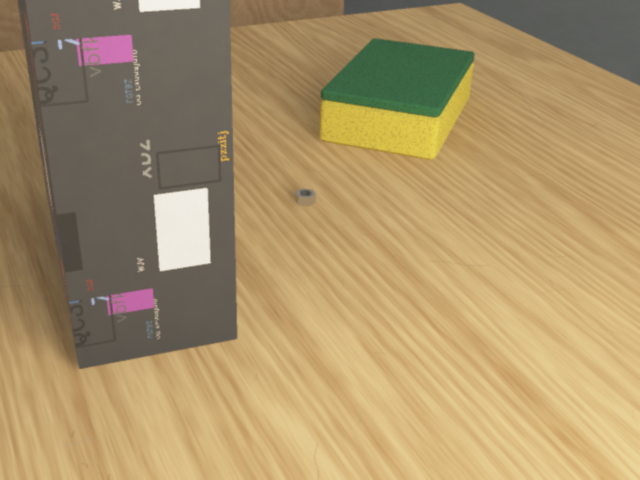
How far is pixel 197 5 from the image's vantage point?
266 mm

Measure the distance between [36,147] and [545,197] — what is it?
28.6 cm

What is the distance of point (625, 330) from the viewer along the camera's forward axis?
352 millimetres

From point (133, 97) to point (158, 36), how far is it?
0.02m

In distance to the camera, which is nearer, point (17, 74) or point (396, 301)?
point (396, 301)

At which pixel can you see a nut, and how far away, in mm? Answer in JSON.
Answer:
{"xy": [305, 197], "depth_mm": 433}

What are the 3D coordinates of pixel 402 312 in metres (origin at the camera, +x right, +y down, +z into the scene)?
(0.035, 0.031, 0.358)

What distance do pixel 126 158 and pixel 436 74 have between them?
0.28 metres

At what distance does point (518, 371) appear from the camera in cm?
32.7

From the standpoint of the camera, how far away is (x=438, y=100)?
480 mm

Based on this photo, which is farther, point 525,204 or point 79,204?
point 525,204

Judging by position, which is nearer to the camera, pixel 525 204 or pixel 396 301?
pixel 396 301

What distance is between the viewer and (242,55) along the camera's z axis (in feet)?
2.08

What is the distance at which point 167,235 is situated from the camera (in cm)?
30.3

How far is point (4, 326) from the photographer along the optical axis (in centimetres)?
34.1

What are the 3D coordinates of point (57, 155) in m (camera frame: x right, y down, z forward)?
(-0.085, -0.027, 0.275)

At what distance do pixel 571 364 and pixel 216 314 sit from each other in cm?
13.9

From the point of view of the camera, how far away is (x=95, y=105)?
271mm
